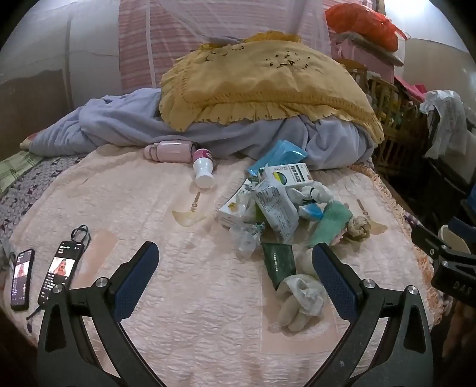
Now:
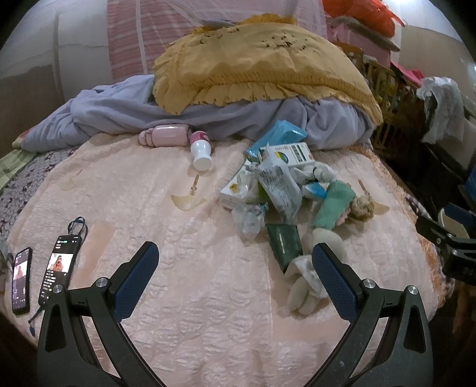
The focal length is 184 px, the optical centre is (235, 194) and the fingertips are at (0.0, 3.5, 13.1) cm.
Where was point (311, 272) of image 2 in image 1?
[301, 291]
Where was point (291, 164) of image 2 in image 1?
[290, 184]
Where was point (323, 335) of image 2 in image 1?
[312, 352]
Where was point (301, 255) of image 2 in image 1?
[293, 275]
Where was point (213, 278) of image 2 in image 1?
[208, 292]
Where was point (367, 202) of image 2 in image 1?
[363, 222]
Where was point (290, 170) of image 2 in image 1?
[287, 191]
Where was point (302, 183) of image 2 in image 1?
[299, 203]
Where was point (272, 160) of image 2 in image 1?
[269, 181]
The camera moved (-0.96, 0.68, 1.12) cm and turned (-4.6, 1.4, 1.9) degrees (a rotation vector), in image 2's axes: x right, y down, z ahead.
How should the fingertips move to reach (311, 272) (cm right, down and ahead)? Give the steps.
Same point in image 1: (301, 291)
Lens distortion: too large to triangulate
Estimated depth ≈ 18.3 cm
Right of the camera ≈ 8.6 cm
Down from the camera ≈ 8.9 cm
From the fingertips = (right, down, depth) − fingertips = (8.6, 8.9, 18.3) − (0.0, 3.5, 13.1) = (8.6, 5.4, 5.2) cm
Is that point where the fingertips would close? no
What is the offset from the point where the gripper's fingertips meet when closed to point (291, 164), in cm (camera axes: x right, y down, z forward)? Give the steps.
Same point in image 1: (290, 184)
Lens distortion: small
With the camera's turn undone = (290, 184) rotated by (4.6, -1.4, -1.9) degrees = (285, 167)
Parallax in x = 285 − 291 = -6 px, too small to triangulate
Estimated depth ≈ 32.4 cm
Right of the camera ≈ 10.4 cm
Down from the camera ≈ -5.6 cm
From the fingertips = (right, down, depth) − fingertips = (10.4, -5.6, 32.4) − (0.0, 3.5, 13.1) = (10.4, -9.1, 19.3) cm
Is that point where the fingertips would close? no
